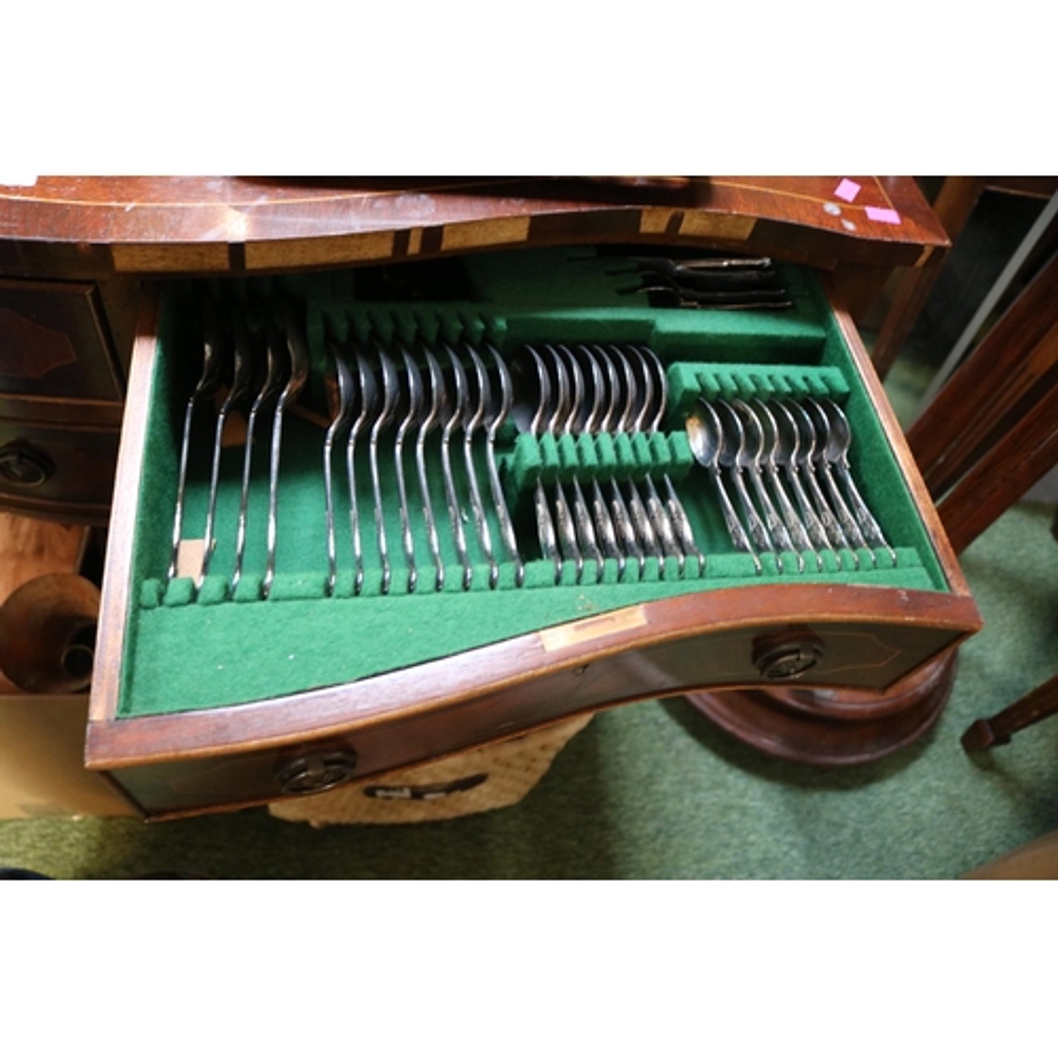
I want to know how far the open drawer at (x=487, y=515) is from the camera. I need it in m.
0.981
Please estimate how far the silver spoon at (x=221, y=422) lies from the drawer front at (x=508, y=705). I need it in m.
0.279
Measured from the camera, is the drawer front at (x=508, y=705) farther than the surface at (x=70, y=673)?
No.
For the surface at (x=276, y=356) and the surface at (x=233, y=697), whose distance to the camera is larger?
surface at (x=276, y=356)
